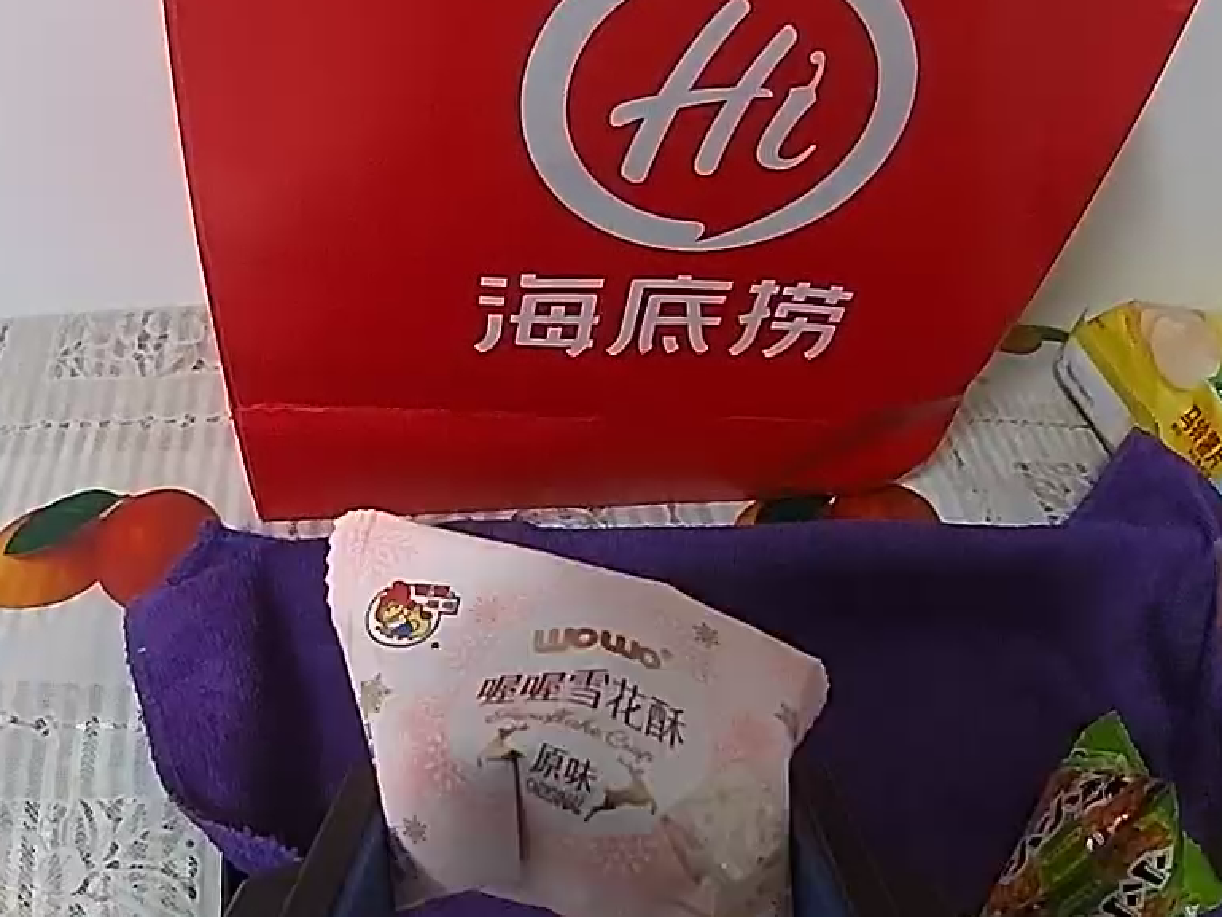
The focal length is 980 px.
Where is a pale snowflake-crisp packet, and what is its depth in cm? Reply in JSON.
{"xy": [581, 737], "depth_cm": 10.2}
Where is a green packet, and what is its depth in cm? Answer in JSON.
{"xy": [1101, 866], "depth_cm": 20.5}
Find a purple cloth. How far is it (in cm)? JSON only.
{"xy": [969, 651], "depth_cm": 28.4}
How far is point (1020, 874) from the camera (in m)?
0.225
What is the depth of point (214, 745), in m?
0.203
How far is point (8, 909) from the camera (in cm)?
20.2
